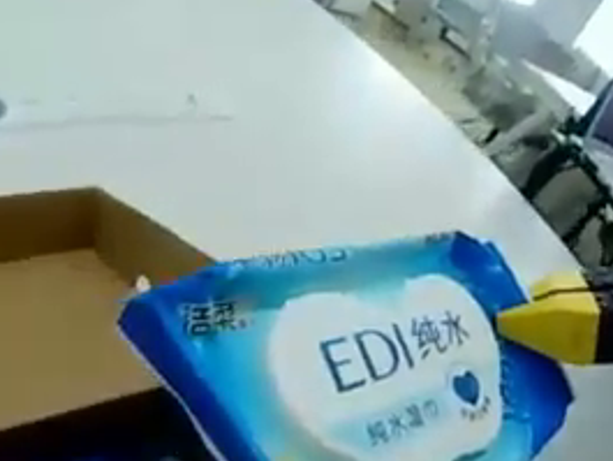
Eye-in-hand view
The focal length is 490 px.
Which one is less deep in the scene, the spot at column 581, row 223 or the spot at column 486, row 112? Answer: the spot at column 581, row 223
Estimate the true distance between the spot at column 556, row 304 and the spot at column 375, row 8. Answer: ~491 centimetres
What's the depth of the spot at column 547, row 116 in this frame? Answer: ~205 centimetres
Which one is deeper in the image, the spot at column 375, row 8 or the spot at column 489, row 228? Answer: the spot at column 375, row 8
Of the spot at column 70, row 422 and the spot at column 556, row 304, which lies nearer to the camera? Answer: the spot at column 70, row 422
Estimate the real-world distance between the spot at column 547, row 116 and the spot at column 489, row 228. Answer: ~180 centimetres
